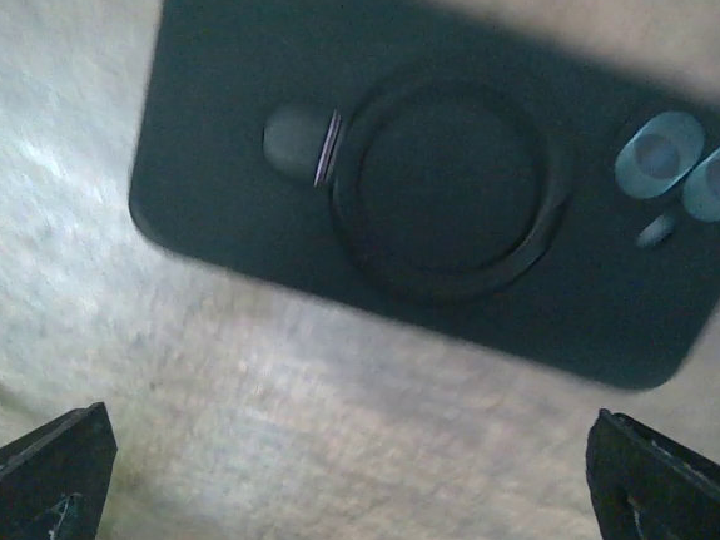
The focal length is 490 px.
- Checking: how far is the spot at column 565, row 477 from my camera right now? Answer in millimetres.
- Roughly 159 millimeters.
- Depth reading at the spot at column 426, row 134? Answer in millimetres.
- Roughly 114 millimeters.
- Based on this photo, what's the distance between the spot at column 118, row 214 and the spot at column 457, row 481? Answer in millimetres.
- Roughly 133 millimeters.
